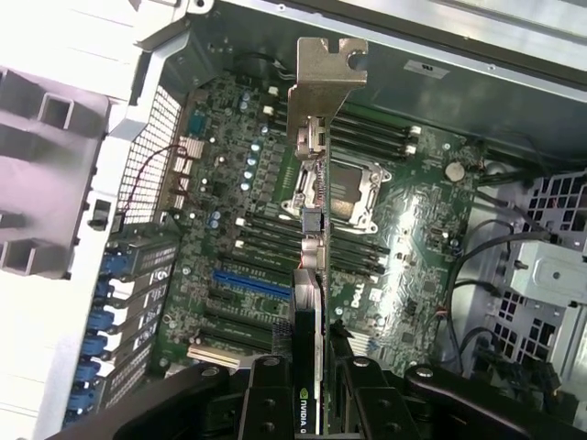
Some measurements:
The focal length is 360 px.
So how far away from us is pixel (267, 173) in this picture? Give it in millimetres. The camera is 368 mm from pixel (267, 173).
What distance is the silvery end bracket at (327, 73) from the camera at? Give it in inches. 5 in from the camera.
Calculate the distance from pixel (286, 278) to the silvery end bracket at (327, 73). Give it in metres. roughly 0.27 m
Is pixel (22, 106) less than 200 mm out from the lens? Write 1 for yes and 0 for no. 0
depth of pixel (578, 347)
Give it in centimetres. Approximately 30 cm.
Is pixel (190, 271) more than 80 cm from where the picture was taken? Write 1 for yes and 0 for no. 0
